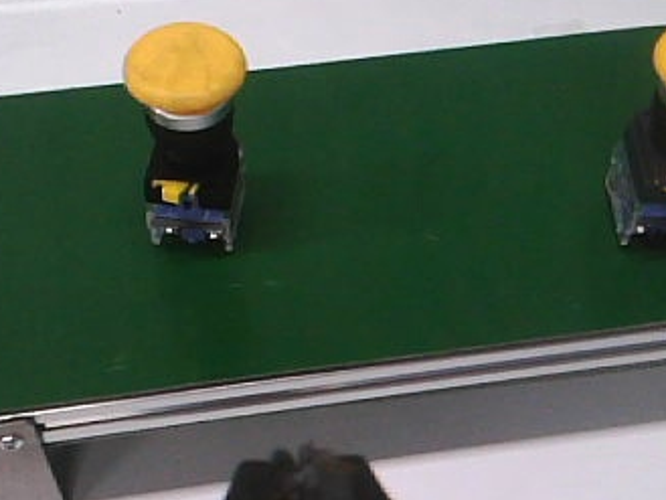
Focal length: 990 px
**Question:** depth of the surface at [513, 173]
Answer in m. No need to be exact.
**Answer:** 0.38

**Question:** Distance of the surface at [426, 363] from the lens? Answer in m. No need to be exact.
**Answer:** 0.33

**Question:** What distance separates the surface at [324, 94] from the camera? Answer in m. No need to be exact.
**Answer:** 0.41

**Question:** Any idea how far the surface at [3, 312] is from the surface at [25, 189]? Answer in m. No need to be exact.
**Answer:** 0.06

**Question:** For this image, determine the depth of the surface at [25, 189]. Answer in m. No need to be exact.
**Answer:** 0.37

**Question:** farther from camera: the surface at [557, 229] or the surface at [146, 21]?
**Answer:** surface at [146, 21]

